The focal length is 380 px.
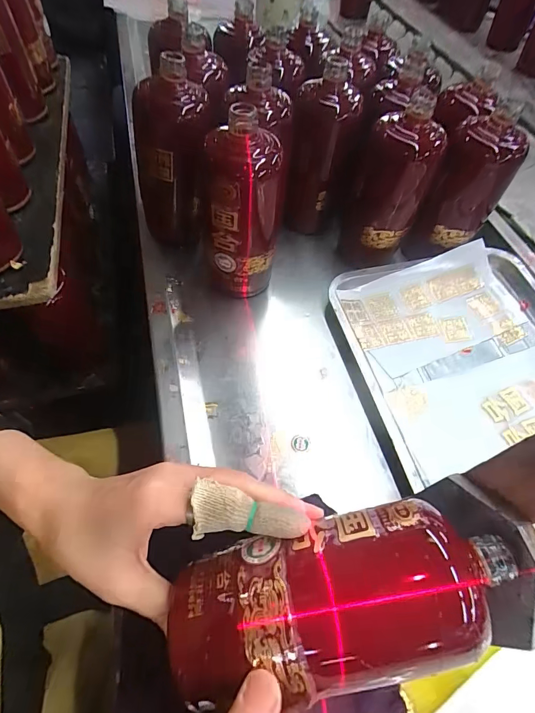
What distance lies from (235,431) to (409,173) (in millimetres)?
332

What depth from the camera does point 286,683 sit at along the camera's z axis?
7.24 inches

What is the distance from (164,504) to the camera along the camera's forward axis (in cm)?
21.3

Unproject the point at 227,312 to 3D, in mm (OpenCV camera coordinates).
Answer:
(-46, -51, 439)

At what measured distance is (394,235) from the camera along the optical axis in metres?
0.451

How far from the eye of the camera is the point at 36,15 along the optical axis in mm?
583

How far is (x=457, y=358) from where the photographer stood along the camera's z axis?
0.430m

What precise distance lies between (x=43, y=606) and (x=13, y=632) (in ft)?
0.079

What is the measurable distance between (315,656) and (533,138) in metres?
0.838

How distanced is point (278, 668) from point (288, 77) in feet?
1.933

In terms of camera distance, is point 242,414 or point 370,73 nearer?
point 242,414

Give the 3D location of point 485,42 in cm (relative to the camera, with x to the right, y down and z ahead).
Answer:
(54.8, -79.1, 95.1)

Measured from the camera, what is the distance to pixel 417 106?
0.383m

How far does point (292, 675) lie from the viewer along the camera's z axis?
0.600 ft

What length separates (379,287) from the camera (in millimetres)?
466

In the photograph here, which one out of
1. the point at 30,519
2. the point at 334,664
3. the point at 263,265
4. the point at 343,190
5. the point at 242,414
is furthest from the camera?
the point at 343,190

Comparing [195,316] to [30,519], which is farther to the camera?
[195,316]

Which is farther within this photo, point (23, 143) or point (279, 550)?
point (23, 143)

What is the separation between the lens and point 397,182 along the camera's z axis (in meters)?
0.433

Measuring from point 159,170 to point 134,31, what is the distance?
737mm

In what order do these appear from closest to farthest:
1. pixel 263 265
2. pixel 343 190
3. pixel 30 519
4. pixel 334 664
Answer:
pixel 334 664 < pixel 30 519 < pixel 263 265 < pixel 343 190

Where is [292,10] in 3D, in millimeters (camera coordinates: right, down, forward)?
(66, -906, 990)

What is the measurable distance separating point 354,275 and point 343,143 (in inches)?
6.42
